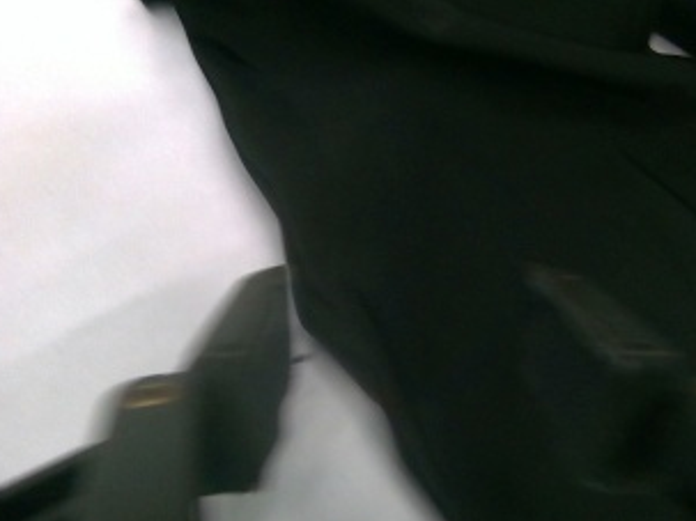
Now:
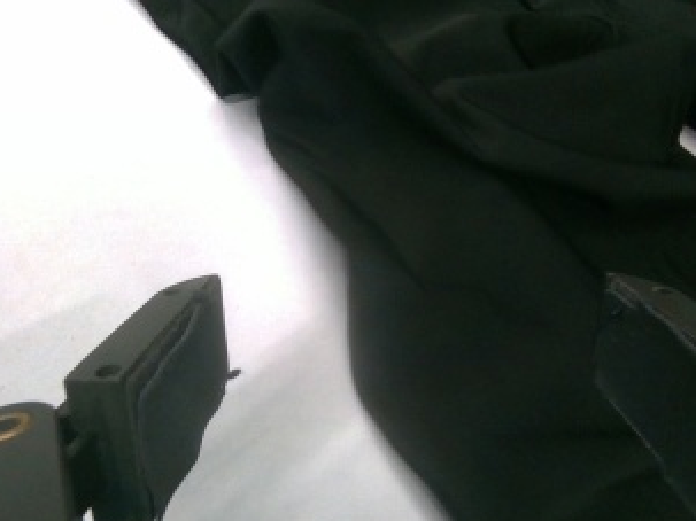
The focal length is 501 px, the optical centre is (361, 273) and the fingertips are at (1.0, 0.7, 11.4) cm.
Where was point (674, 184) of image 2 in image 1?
[648, 76]
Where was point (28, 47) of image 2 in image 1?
out of view
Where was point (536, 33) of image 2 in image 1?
out of view
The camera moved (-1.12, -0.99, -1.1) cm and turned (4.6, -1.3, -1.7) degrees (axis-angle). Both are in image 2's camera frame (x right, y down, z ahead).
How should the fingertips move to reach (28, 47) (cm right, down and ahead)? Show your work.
Same point in image 1: out of view, so can't triangulate
Depth by eye ~ 16.9 cm
Right of the camera ~ -11.4 cm
Down from the camera ~ -7.8 cm
Offset = (right, down, depth) - fingertips = (-11.4, -7.8, 16.9) - (1.0, 0.7, 11.4) = (-12.4, -8.5, 5.5) cm
Would closing now pinch that exact spot? no
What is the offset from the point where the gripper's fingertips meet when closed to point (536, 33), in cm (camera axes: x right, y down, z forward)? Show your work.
Same point in image 1: out of view, so can't triangulate
Depth by eye ~ 21.4 cm
Right of the camera ~ 7.6 cm
Down from the camera ~ -10.4 cm
Offset = (right, down, depth) - fingertips = (7.6, -10.4, 21.4) - (1.0, 0.7, 11.4) = (6.6, -11.1, 10.0) cm
Would closing now pinch that exact spot? no
